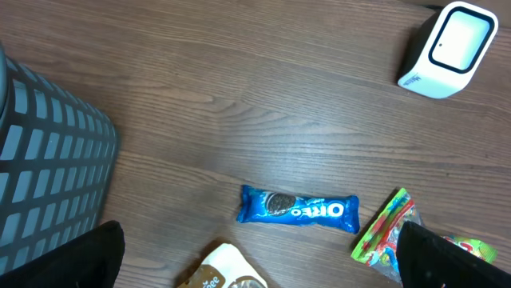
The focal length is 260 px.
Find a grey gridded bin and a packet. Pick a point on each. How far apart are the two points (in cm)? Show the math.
Grey gridded bin: at (59, 137), depth: about 24.1 cm
Packet: at (270, 207), depth: about 39.6 cm
Difference in the image plane: about 23.0 cm
Depth difference = 39.6 - 24.1 = 15.5 cm
Total distance = sqrt(difference in the image plane^2 + depth difference^2) = sqrt(23.0^2 + 15.5^2) = 27.7 cm
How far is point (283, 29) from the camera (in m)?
0.456
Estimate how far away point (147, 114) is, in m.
0.432
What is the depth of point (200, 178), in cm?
43.0
